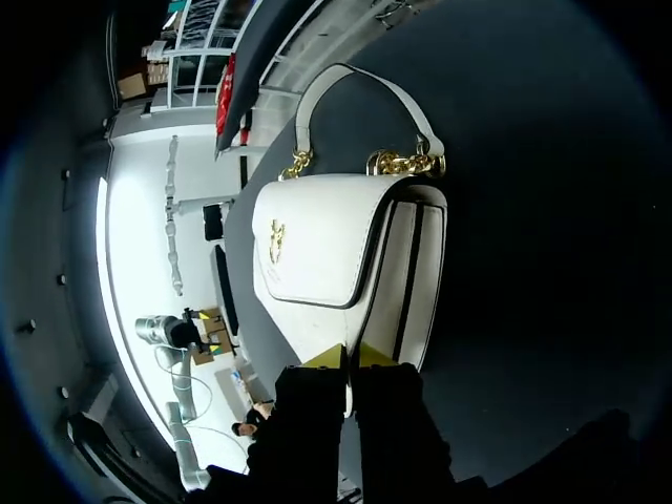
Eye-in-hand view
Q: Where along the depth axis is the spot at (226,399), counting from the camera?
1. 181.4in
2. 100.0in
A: 2. 100.0in
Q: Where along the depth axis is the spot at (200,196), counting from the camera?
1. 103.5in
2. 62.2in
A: 1. 103.5in
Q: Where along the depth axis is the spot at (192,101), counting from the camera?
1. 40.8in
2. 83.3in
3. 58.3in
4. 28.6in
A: 2. 83.3in
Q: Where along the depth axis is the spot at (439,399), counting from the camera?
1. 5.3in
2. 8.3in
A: 1. 5.3in
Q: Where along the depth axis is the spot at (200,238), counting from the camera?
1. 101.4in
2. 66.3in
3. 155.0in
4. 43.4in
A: 1. 101.4in
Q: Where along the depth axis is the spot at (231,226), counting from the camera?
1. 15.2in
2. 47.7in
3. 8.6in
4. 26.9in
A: 4. 26.9in
